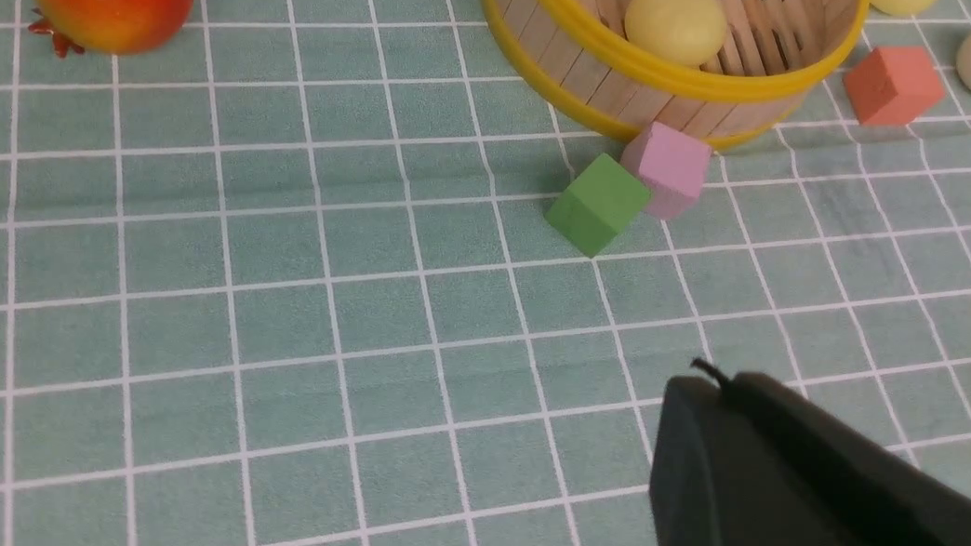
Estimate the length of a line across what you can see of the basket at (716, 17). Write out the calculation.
Actual span ≈ 21.1 cm
Edges: (485, 17), (865, 17)
Span in pixels = 865 − 485 = 380 px
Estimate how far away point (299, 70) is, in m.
0.474
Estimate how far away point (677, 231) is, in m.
0.480
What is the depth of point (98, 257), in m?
0.403
